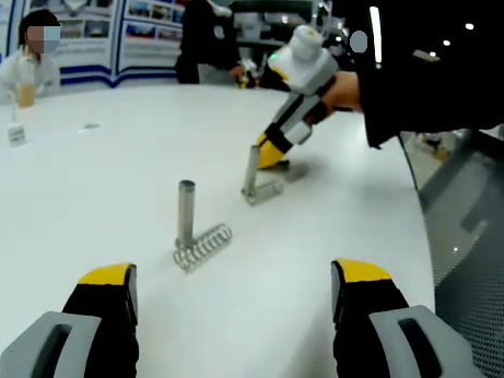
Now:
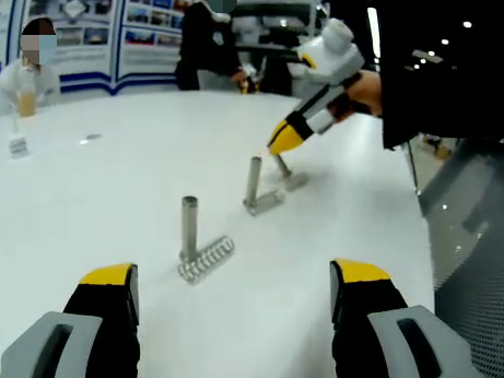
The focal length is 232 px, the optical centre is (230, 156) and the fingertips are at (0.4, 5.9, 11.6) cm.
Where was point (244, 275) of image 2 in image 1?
[241, 265]
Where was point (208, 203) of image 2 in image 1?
[205, 189]
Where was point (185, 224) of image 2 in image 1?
[181, 210]
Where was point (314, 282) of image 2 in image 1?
[313, 276]
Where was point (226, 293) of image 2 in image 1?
[223, 282]
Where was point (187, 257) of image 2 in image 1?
[183, 244]
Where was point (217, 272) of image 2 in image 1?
[214, 260]
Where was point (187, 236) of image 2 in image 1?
[183, 222]
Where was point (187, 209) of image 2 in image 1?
[184, 194]
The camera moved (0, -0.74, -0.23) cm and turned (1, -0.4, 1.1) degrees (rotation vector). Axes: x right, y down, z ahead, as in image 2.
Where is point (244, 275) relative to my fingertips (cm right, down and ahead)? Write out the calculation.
Same point in image 1: (241, 265)
Lens distortion: too large to triangulate
Depth ~ 16.8 cm
Right of the camera ~ 1.1 cm
Down from the camera ~ 9.5 cm
From the fingertips = (right, down, depth) - fingertips = (1.1, 9.5, 16.8) - (0.4, 5.9, 11.6) = (0.7, 3.6, 5.2) cm
Is that point where the fingertips would close? no
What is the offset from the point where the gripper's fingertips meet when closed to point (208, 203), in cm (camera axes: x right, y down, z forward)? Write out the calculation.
Same point in image 1: (205, 189)
Lens distortion: small
With the camera's turn undone = (205, 189) rotated by (-1, 0.4, -1.1) degrees = (207, 194)
Parallax in y = 194 - 203 = -9 px, too small to triangulate
Depth ~ 26.2 cm
Right of the camera = (x - centre x) * depth / focal length = (208 - 230) * 26.2 / 232 = -2.5 cm
Down from the camera = (y - centre y) * depth / focal length = (203 - 156) * 26.2 / 232 = 5.3 cm
From the fingertips = (right, down, depth) - fingertips = (-2.5, 5.3, 26.2) - (0.4, 5.9, 11.6) = (-2.9, -0.6, 14.6) cm
Is that point where the fingertips would close? no
